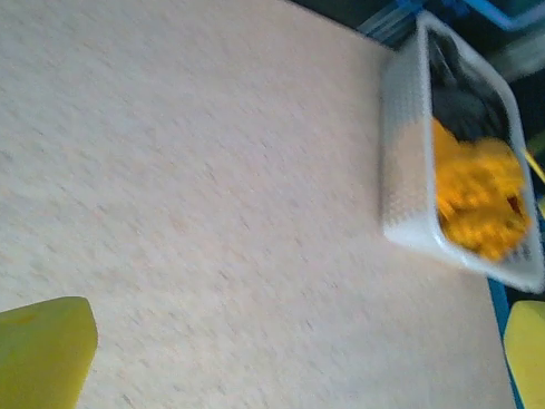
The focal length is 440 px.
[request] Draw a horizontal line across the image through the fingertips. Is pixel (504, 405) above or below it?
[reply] below
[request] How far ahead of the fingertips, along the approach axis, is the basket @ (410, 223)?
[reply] 13.5 inches
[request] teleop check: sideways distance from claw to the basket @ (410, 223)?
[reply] 5.0 inches to the right
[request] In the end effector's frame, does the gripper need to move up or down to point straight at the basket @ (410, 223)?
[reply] down
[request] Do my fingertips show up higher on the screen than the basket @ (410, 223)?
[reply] no
